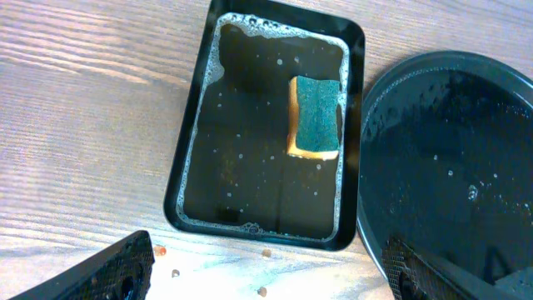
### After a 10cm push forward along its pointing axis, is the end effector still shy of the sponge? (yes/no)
Yes.

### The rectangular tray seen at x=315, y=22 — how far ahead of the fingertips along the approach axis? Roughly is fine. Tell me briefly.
Looks like 30cm.

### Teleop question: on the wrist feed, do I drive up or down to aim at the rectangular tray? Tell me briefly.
Move the hand up.

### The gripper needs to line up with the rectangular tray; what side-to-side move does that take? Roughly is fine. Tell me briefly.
6cm right to line up with the rectangular tray.

